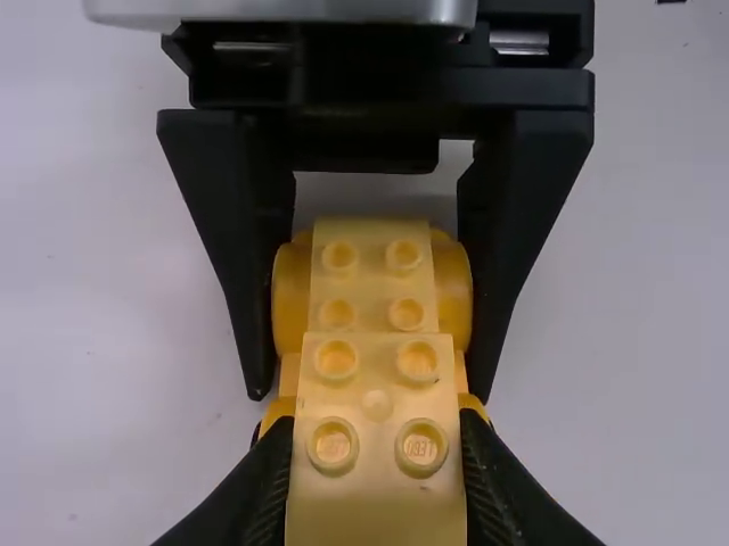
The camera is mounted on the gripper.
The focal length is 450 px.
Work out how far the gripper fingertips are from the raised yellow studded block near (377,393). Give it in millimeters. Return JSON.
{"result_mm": 14}
